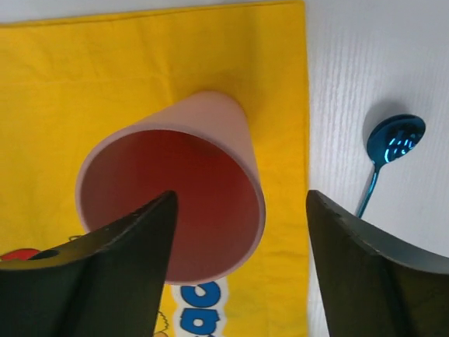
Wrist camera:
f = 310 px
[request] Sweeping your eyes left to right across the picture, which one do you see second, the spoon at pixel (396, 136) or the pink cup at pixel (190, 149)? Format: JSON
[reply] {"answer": "the spoon"}
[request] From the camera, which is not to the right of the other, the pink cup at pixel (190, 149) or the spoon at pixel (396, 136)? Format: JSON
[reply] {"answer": "the pink cup"}
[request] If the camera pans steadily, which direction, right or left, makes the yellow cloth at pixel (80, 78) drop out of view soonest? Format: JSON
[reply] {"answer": "right"}
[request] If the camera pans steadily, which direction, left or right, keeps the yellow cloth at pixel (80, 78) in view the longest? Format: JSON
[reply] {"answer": "left"}
